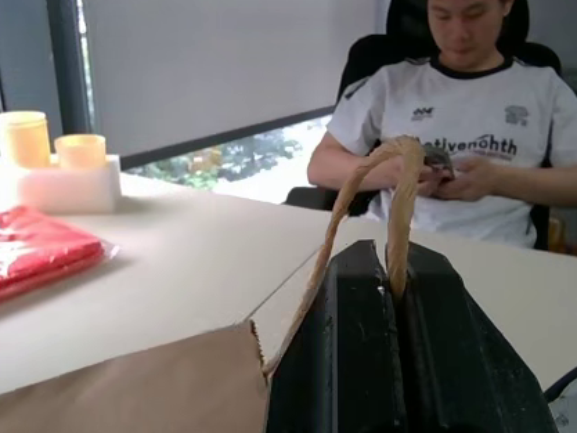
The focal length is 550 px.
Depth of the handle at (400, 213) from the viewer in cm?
8.2 centimeters
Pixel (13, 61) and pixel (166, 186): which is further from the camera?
Pixel (13, 61)
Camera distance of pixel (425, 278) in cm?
7.5 centimeters
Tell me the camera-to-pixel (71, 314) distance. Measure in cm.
49.4 centimeters
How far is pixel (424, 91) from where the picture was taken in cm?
108.2 centimeters
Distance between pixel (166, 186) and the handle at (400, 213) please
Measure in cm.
78.8 centimeters
